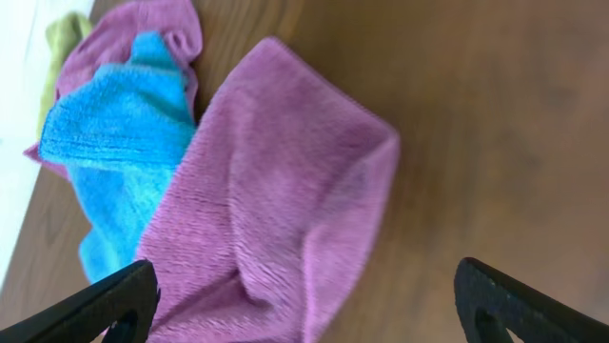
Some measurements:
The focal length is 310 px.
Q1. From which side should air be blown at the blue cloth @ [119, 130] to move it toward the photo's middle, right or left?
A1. left

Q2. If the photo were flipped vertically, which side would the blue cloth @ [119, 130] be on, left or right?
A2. left

